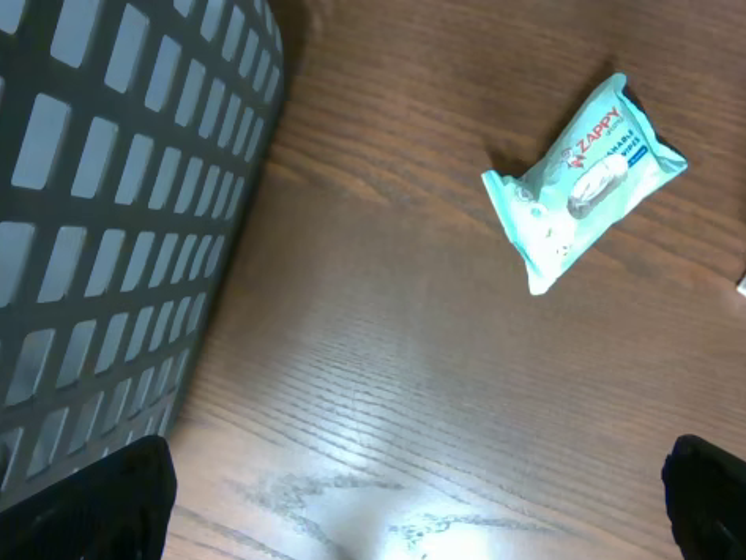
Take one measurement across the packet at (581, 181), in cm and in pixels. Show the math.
Real size ~ 10.5 cm
Endpoints: (508, 237), (652, 128)
Size in the image = sqrt((652 - 508)**2 + (237 - 128)**2) = 181 px
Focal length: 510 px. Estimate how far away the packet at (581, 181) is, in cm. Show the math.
Distance from the camera = focal length * real size / size in the image = 510 * 10.5 / 181 = 29.6 cm
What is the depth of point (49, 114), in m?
0.14
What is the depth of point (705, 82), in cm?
32.9
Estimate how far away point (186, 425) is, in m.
0.36
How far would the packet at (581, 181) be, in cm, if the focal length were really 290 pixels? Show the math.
Distance from the camera = focal length * real size / size in the image = 290 * 10.5 / 181 = 16.8 cm
